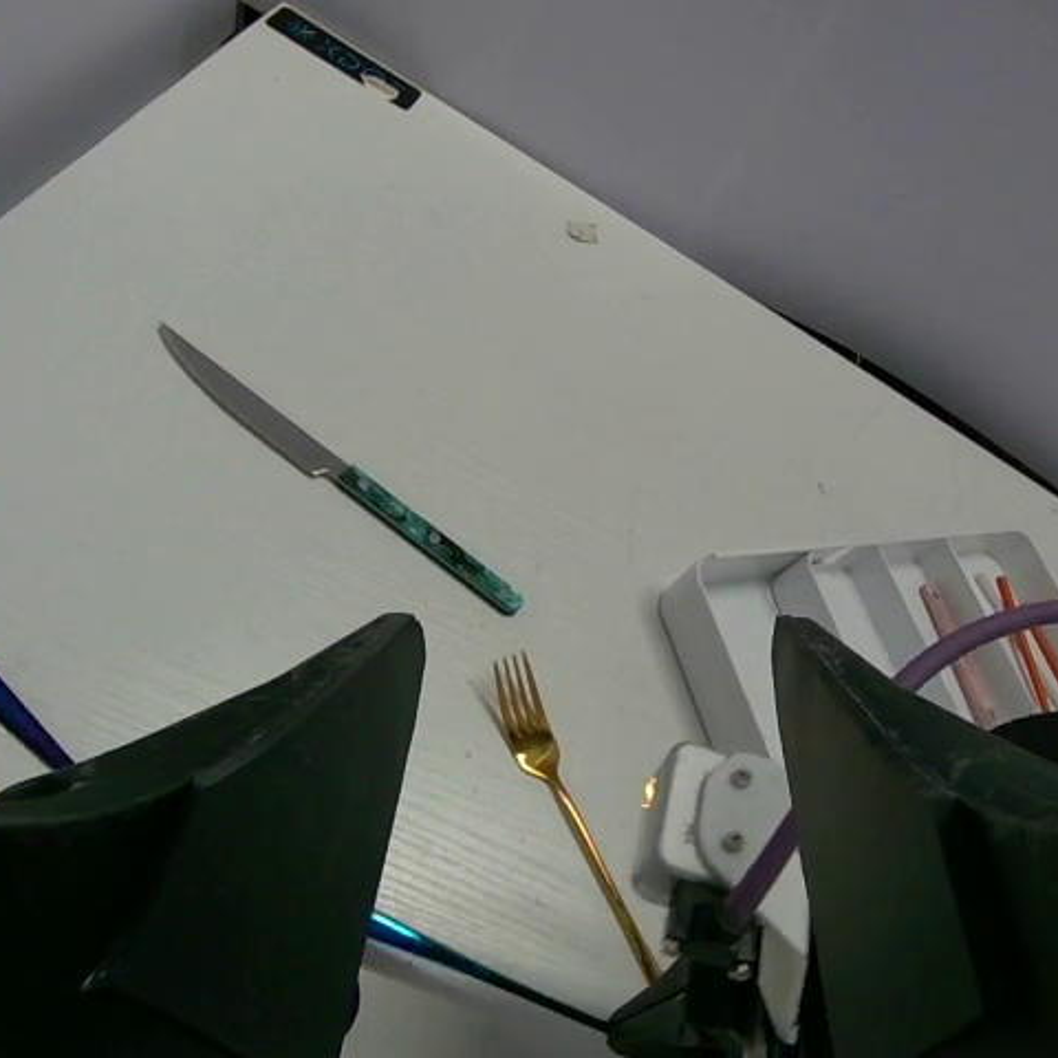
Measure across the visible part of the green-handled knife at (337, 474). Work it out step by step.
True size ≈ 22.5 cm
Edge pixels: (165, 346), (519, 610)
Size in pixels = √((519 − 165)² + (610 − 346)²) = 442 px
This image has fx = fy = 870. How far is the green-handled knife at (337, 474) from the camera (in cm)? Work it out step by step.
Distance from the camera = focal length × true size ÷ size in pixels = 870 × 22.5 ÷ 442 = 44.3 cm
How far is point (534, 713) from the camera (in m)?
0.435
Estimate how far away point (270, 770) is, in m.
0.088
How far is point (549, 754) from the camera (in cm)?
42.8
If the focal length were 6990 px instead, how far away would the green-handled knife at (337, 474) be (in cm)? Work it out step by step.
Distance from the camera = focal length × true size ÷ size in pixels = 6990 × 22.5 ÷ 442 = 355.8 cm
